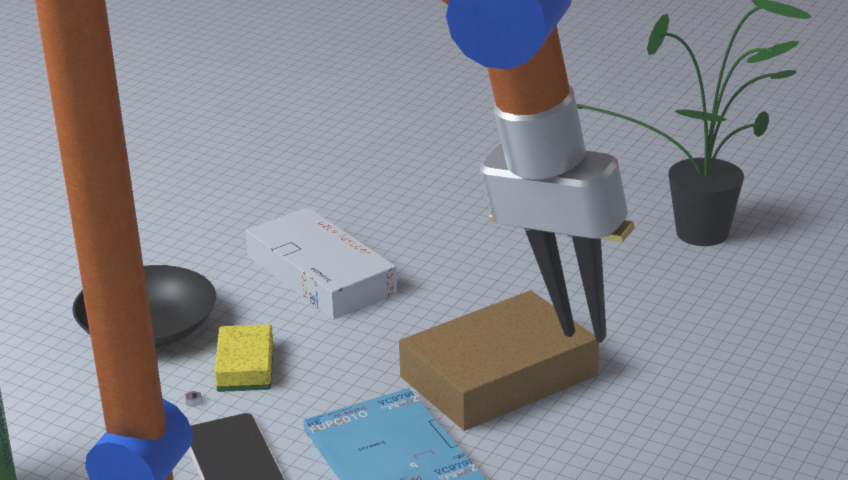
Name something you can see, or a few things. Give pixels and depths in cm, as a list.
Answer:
- sponge (244, 358): 180.8 cm

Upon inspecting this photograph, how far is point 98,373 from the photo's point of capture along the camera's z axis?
4.545 feet

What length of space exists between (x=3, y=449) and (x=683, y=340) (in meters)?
0.73

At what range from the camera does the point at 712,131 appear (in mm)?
1993

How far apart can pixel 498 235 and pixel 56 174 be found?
0.60 meters

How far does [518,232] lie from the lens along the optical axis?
6.826 ft

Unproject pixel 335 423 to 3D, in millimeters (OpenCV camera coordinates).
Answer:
(-89, 184, 1725)

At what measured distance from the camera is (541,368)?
175.7 centimetres

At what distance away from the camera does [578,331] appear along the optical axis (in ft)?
5.90

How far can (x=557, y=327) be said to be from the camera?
1.81 metres

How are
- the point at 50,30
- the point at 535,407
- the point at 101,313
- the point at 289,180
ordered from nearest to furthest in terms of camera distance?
the point at 50,30, the point at 101,313, the point at 535,407, the point at 289,180

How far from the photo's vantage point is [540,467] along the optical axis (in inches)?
66.03

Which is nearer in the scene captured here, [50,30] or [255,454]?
[50,30]

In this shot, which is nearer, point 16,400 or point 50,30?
point 50,30

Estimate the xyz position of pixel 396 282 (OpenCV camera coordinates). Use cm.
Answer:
(-3.1, 4.8, 195.6)

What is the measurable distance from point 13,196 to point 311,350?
1.797 feet

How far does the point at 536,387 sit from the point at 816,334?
0.33 metres

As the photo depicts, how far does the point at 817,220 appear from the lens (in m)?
2.09
